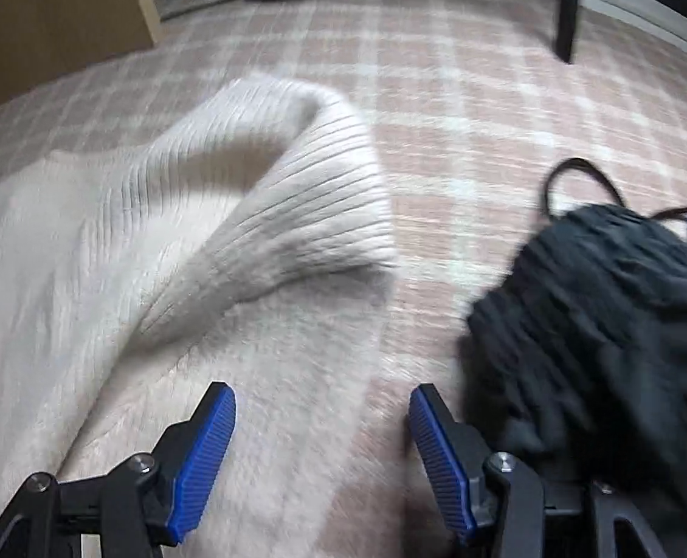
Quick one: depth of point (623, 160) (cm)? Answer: 17.9 centimeters
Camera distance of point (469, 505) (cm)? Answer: 6.3 centimeters
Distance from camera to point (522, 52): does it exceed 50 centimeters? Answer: no
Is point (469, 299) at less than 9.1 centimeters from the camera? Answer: no
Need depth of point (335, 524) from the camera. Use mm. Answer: 125 millimeters
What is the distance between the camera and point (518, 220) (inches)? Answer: 6.7 inches
